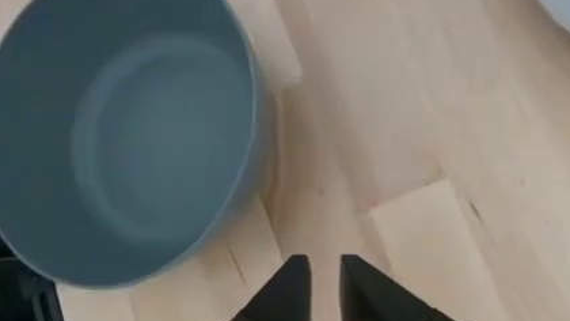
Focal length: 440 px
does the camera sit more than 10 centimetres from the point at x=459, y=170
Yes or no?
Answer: yes
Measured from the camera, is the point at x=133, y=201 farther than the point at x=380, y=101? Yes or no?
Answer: yes
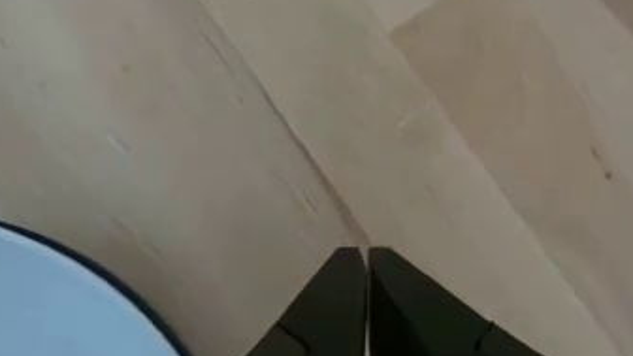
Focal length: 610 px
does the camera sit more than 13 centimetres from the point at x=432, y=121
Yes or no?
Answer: yes
